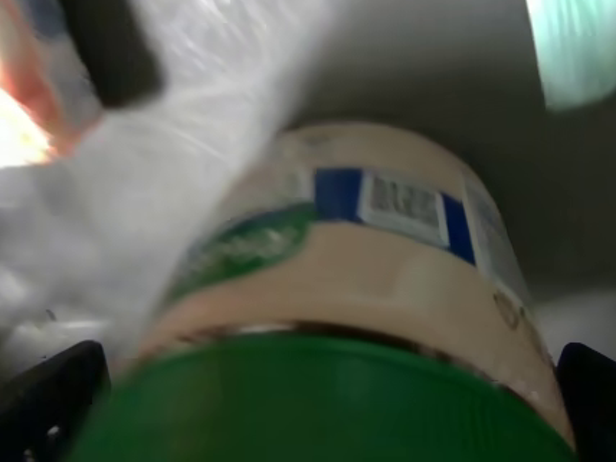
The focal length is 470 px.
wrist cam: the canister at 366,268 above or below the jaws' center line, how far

Looks like 38 mm up.

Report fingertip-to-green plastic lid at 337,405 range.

That's about 49 mm.

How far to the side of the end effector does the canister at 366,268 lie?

Around 6 mm right.

